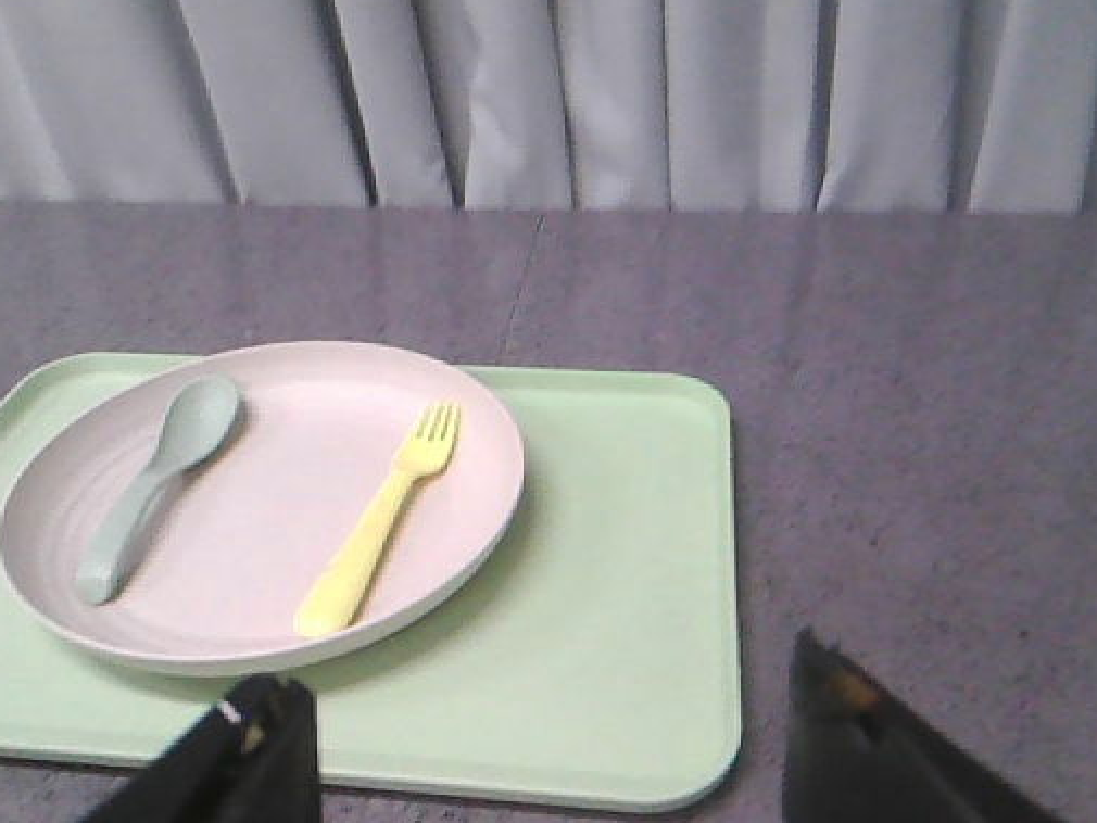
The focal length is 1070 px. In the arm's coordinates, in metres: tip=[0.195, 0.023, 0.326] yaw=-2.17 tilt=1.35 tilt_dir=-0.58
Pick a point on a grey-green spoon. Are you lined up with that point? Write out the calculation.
Grey-green spoon: at (205, 411)
Where the gripper would land, going straight down: below the picture
Error right in the picture ~ -0.178 m
Error up in the picture ~ 0.376 m
Picture right, in the arm's axes = (cos(yaw), sin(yaw)) = (cos(-2.17), sin(-2.17)) = (-0.564, -0.826)
Picture up, in the arm's axes = (-sin(yaw), cos(yaw)) = (0.826, -0.564)
Move = error right * picture right + error up * picture up = -0.178 * (-0.564, -0.826) + 0.376 * (0.826, -0.564) = (0.411, -0.065) m
Goal = tip + move = (0.195, 0.023) + (0.411, -0.065) = (0.606, -0.042) m
Distance to move = sqrt(0.411**2 + (-0.065)**2) = 0.416 m
Lined up (within 0.02 m)? 0.416 >= 0.02, so no
